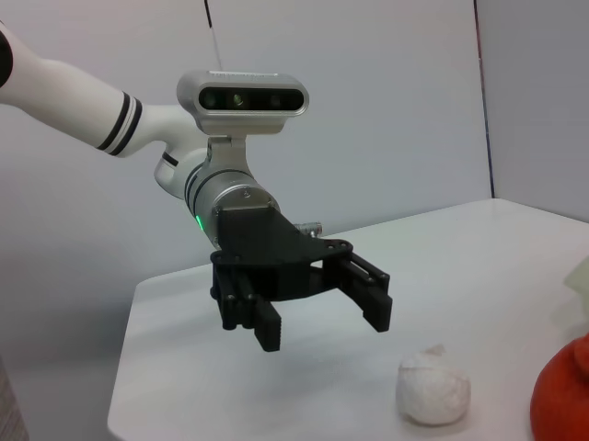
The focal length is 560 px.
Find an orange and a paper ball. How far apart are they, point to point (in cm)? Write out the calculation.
Orange: at (566, 394), depth ≈ 34.9 cm
Paper ball: at (433, 390), depth ≈ 39.7 cm
Difference in the image plane ≈ 7.2 cm
Depth difference = 39.7 − 34.9 = 4.8 cm
Total distance = √(difference in the image plane² + depth difference²) = √(7.2² + 4.8²) = 8.7 cm
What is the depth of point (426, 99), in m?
0.907
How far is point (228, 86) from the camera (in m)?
0.403
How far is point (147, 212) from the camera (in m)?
0.869
